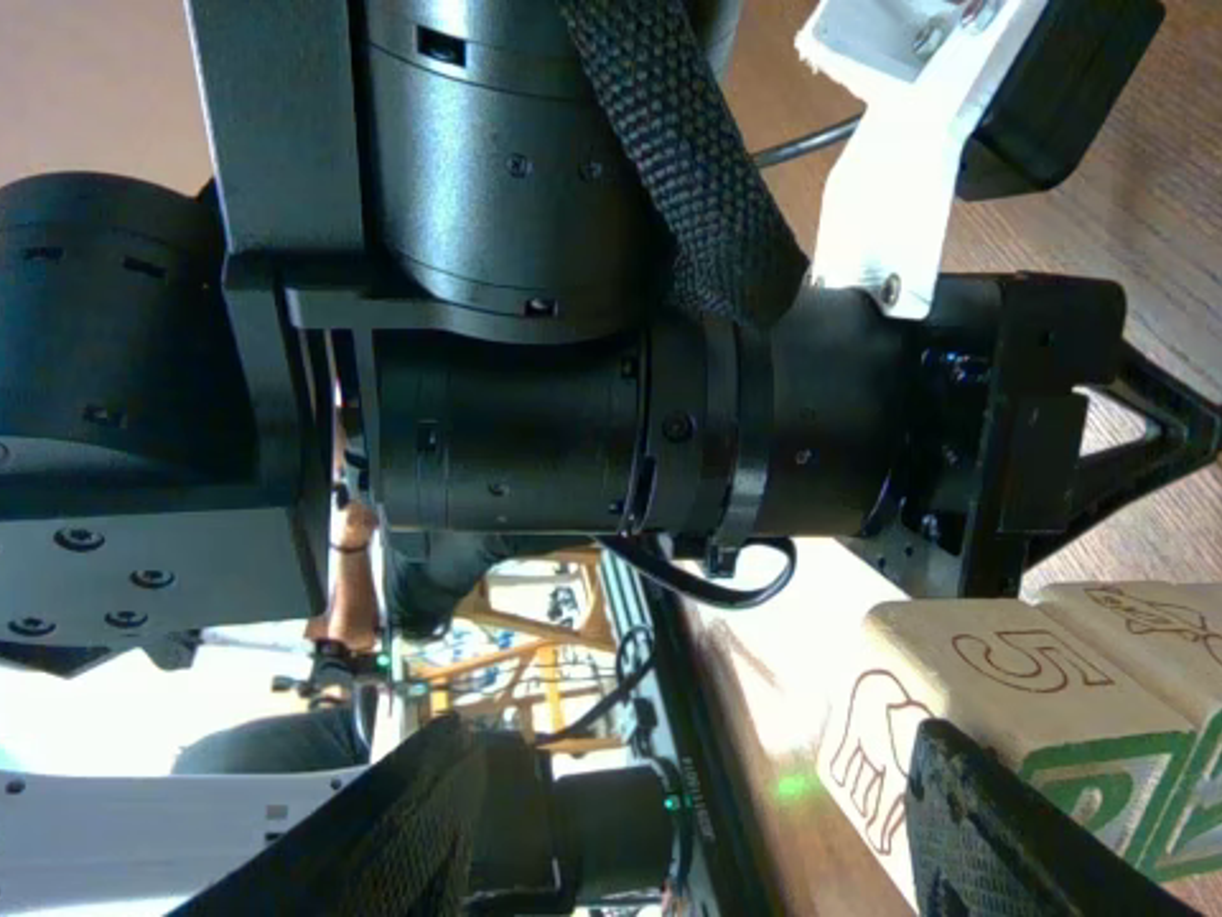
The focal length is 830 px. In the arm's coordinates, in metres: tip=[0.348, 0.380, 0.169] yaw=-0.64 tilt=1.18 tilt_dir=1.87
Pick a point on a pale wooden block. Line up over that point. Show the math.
Pale wooden block: pixel (1210, 661)
Going straight down, the gripper lands at: (870, 740)
Offset right in the picture: about 0.019 m
Offset up in the picture: about 0.009 m
Picture right, in the arm's axes = (cos(yaw), sin(yaw)) = (cos(-0.64), sin(-0.64)) = (0.802, -0.597)
Picture up, in the arm's axes = (-sin(yaw), cos(yaw)) = (0.597, 0.802)
Move = offset right * picture right + offset up * picture up = 0.019 * (0.802, -0.597) + 0.009 * (0.597, 0.802) = (0.021, -0.004) m
Target = tip + move = (0.348, 0.380) + (0.021, -0.004) = (0.369, 0.376) m
Length of the move = sqrt(0.021^2 + (-0.004)^2) = 0.021 m
Lined up to begin with (within 0.02 m)? 0.021 >= 0.02, so no
